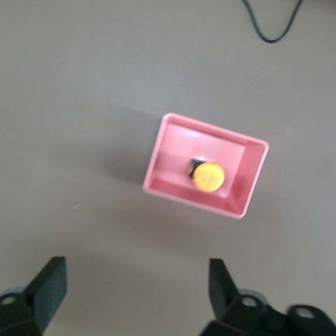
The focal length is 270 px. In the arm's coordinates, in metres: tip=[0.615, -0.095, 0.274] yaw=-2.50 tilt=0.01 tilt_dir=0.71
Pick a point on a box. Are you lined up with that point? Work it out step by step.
Box: at (166, 164)
Where the gripper would land: (151, 185)
Offset right in the picture ≈ 0.025 m
Offset up in the picture ≈ 0.034 m
Picture right, in the arm's axes = (cos(yaw), sin(yaw)) = (cos(-2.50), sin(-2.50)) = (-0.801, -0.598)
Picture up, in the arm's axes = (-sin(yaw), cos(yaw)) = (0.598, -0.801)
Move = offset right * picture right + offset up * picture up = 0.025 * (-0.801, -0.598) + 0.034 * (0.598, -0.801) = (0.000, -0.042) m
Target = tip + move = (0.615, -0.095) + (0.000, -0.042) = (0.615, -0.137) m
Length of the move = sqrt(0.000^2 + (-0.042)^2) = 0.042 m
Lined up (within 0.02 m)? 0.042 >= 0.02, so no
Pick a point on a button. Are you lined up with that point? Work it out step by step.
Button: at (208, 176)
Where the gripper would land: (151, 185)
Offset right in the picture ≈ 0.076 m
Offset up in the picture ≈ 0.027 m
Picture right, in the arm's axes = (cos(yaw), sin(yaw)) = (cos(-2.50), sin(-2.50)) = (-0.801, -0.598)
Picture up, in the arm's axes = (-sin(yaw), cos(yaw)) = (0.598, -0.801)
Move = offset right * picture right + offset up * picture up = 0.076 * (-0.801, -0.598) + 0.027 * (0.598, -0.801) = (-0.045, -0.067) m
Target = tip + move = (0.615, -0.095) + (-0.045, -0.067) = (0.570, -0.162) m
Length of the move = sqrt((-0.045)^2 + (-0.067)^2) = 0.081 m
Lined up (within 0.02 m)? 0.081 >= 0.02, so no
